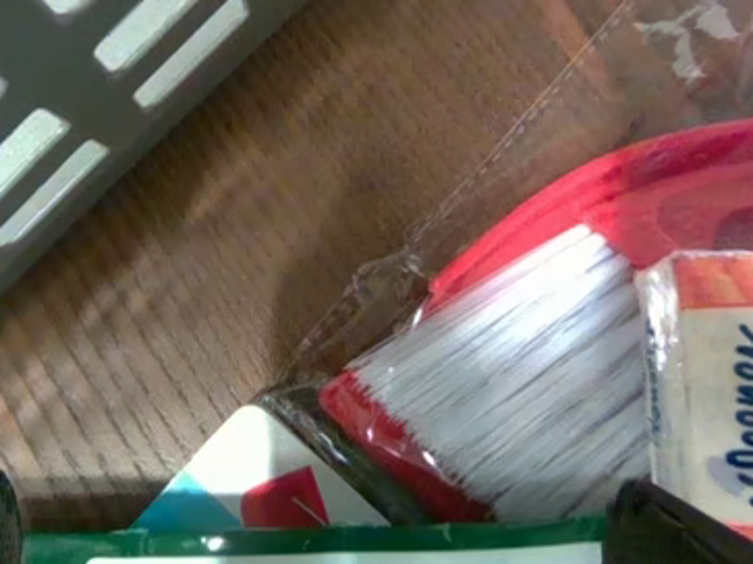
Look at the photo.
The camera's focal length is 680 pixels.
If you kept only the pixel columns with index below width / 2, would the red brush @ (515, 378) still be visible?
No.
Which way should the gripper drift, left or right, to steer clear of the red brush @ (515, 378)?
Left.
